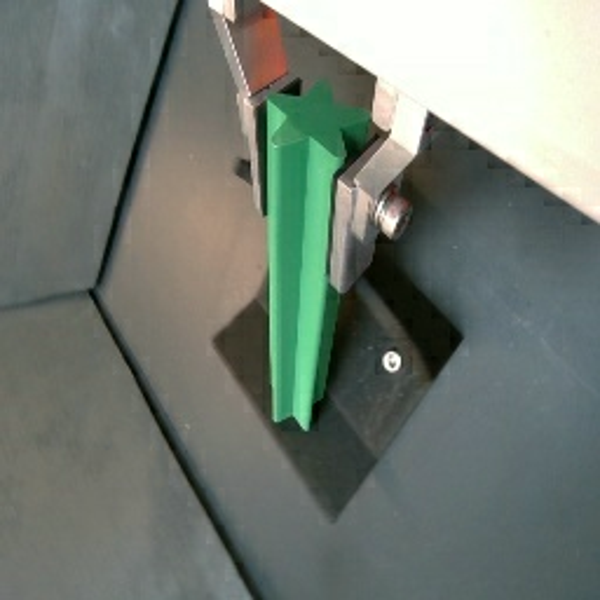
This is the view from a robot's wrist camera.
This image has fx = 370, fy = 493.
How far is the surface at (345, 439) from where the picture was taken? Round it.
23 centimeters
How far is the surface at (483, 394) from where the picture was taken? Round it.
20 centimeters
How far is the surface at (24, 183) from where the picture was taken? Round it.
34 centimeters
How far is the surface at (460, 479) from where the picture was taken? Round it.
21 centimeters
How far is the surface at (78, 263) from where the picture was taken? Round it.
38 centimeters
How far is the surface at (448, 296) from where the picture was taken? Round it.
20 centimeters
